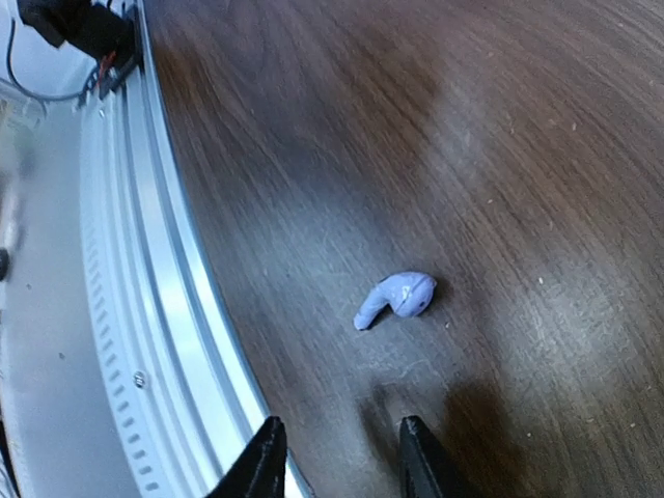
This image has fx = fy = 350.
Farther one, point (192, 169) or point (114, 170)? Answer: point (114, 170)
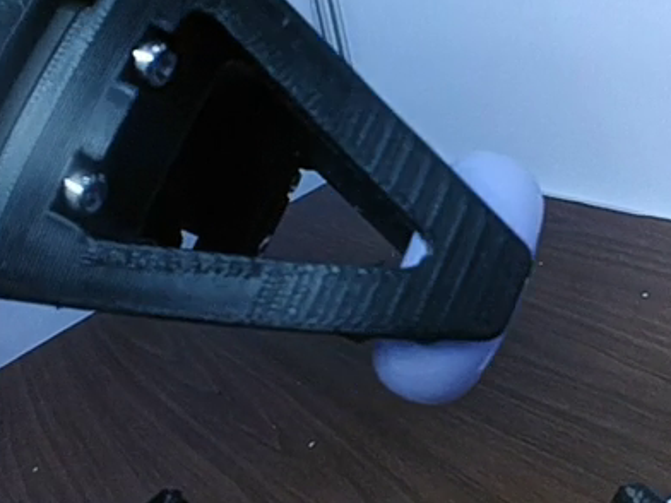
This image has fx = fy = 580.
Farther one, point (247, 471) or point (156, 136)? Answer: point (247, 471)
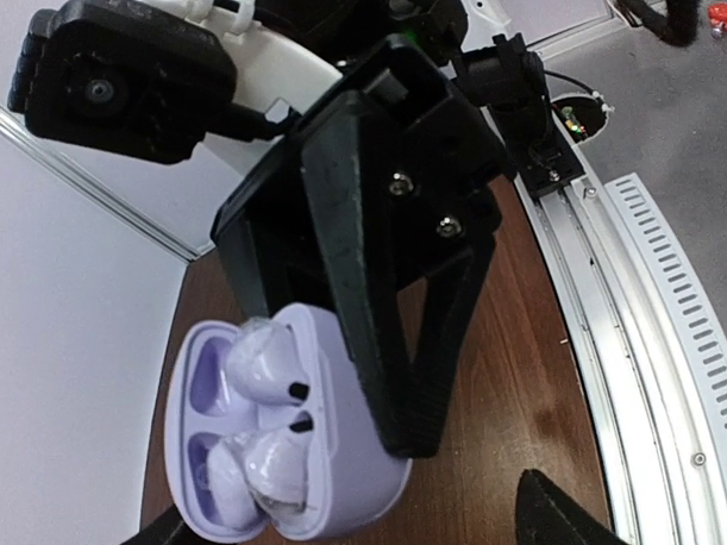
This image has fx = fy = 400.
Farther one, point (425, 157) or point (215, 388)? Answer: point (425, 157)
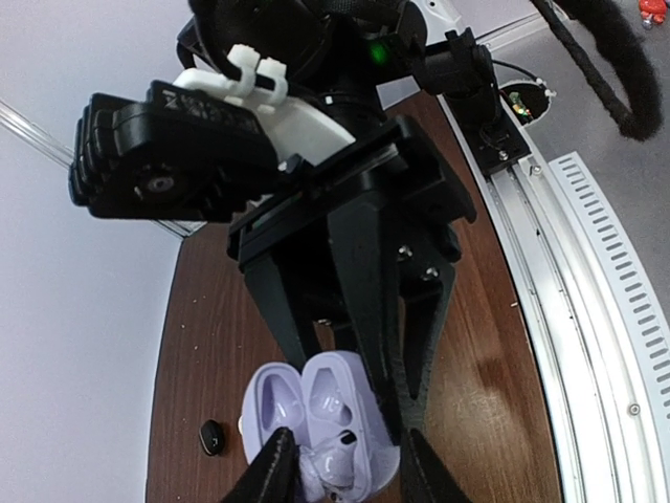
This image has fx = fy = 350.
Farther one, point (431, 238) or point (388, 310)? Answer: point (431, 238)
